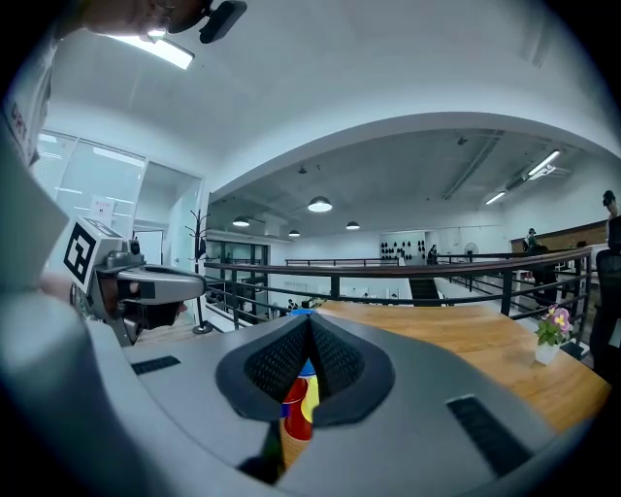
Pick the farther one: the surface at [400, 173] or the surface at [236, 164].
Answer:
Probably the surface at [400, 173].
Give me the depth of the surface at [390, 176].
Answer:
Estimated at 3.83 metres.
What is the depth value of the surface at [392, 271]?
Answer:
The camera is 0.88 metres from the surface at [392, 271].
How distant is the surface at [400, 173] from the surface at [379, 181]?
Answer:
approx 0.68 metres
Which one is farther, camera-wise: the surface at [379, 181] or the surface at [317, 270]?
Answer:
The surface at [379, 181].
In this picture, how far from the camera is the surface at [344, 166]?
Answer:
It's 3.56 metres away.
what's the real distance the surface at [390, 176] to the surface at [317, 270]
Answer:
The distance is about 4.17 metres.
